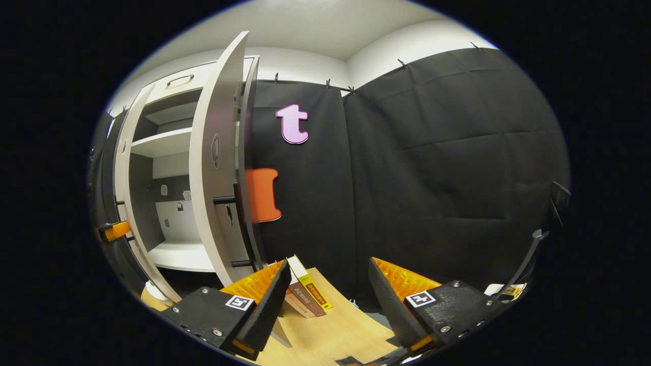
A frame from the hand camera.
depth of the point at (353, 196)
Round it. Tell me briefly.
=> Somewhere near 118cm.
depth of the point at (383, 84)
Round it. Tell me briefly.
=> Somewhere near 86cm.
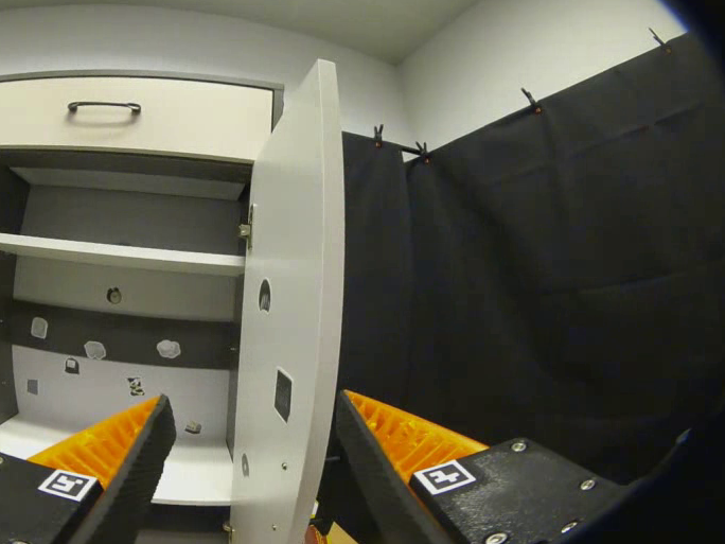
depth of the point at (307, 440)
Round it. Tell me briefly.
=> Somewhere near 20cm.
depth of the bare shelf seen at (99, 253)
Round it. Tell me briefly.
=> Somewhere near 34cm.
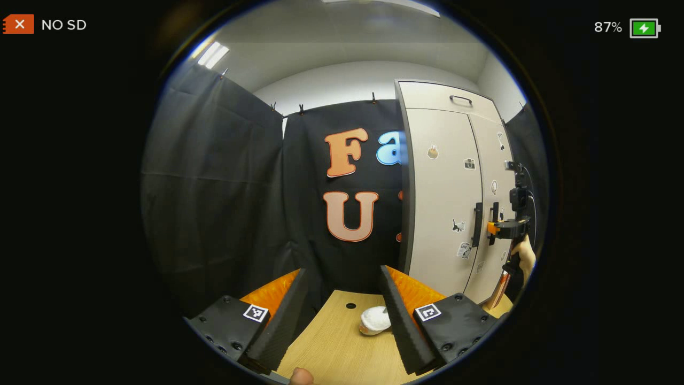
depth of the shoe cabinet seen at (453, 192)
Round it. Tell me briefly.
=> Somewhere near 42cm.
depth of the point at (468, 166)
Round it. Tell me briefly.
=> Somewhere near 41cm.
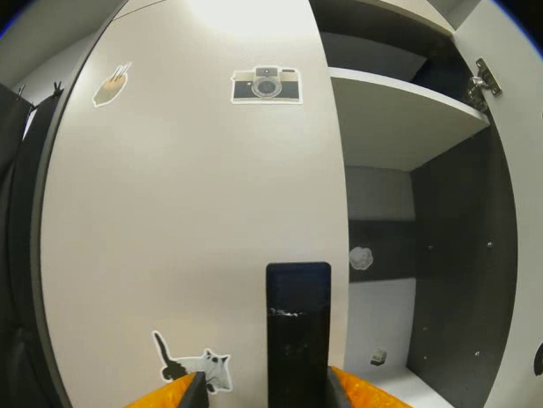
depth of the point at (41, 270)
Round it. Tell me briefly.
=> Somewhere near 13cm.
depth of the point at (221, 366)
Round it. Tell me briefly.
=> Somewhere near 13cm.
